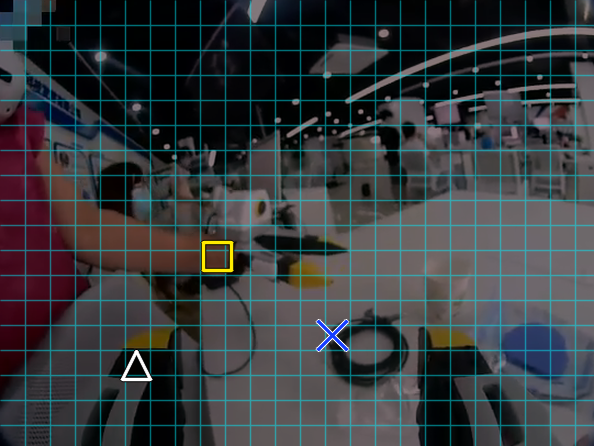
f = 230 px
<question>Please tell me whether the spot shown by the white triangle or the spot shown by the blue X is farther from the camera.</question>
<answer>The spot shown by the blue X</answer>
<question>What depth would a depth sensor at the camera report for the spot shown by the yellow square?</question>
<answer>12.5 inches</answer>
